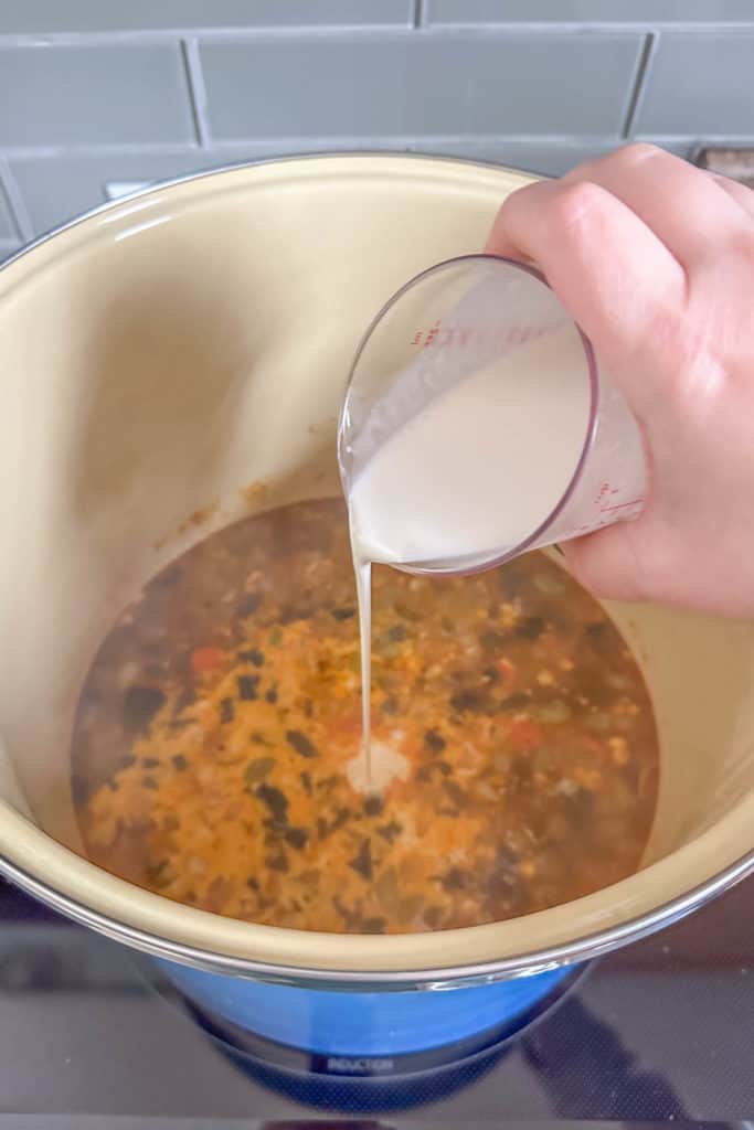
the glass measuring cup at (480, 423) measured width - 8 centimeters.
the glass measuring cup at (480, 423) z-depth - 43 centimeters.
